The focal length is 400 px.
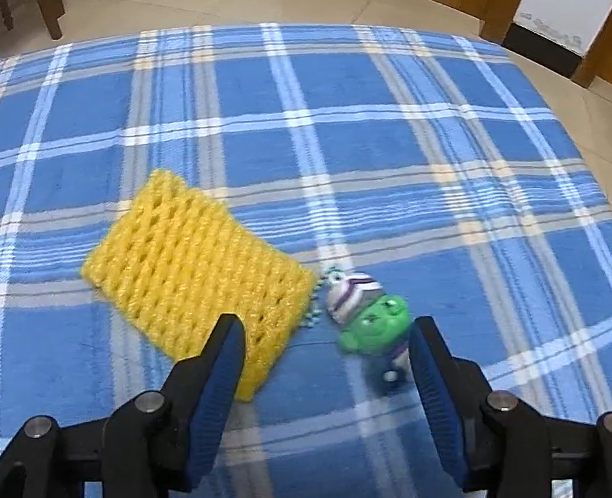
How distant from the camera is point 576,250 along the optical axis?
0.585ft

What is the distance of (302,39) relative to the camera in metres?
0.246

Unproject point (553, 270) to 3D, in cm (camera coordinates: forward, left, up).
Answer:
(17.1, -12.1, -1.2)

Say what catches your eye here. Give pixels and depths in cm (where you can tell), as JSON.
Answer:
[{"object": "blue plaid table", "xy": [400, 129], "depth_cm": 20.9}, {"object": "yellow foam net sleeve", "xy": [198, 266]}]

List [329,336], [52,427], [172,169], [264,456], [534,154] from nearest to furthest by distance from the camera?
[52,427], [264,456], [329,336], [172,169], [534,154]

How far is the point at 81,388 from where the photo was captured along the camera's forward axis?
0.417ft

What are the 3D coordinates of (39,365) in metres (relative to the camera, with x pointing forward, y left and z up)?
(0.128, 0.105, -0.047)

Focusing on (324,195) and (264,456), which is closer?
(264,456)

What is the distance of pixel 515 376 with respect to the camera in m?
0.143

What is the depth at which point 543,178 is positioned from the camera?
0.203 metres

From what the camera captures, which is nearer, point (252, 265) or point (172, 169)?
point (252, 265)

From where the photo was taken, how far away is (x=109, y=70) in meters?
0.217

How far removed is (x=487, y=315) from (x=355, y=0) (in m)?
1.630

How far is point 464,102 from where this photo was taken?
22.9 cm

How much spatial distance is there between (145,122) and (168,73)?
44 mm

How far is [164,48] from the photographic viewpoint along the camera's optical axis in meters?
0.230

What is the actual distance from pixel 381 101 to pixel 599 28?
5.354 ft

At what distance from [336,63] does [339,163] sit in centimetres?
8.7
